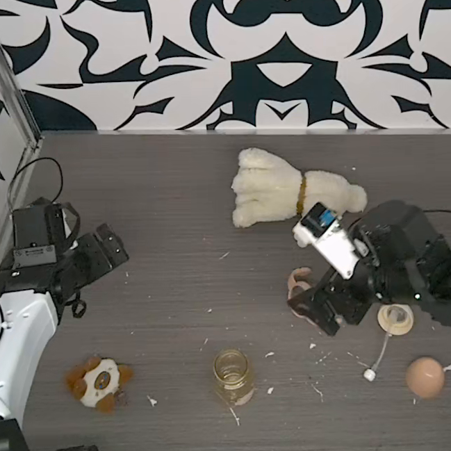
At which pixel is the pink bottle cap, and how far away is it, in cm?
(424, 377), 84.1 cm
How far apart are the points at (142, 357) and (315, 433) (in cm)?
31.1
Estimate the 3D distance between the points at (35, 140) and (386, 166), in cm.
82.4
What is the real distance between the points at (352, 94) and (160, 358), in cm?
69.7
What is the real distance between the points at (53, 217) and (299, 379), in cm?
47.9
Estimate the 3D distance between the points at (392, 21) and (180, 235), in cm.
60.7
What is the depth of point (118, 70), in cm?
114.0
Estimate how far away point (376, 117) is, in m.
1.245
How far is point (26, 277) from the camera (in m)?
0.601
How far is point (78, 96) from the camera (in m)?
1.186
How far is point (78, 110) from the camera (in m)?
1.219
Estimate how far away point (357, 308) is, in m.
0.651
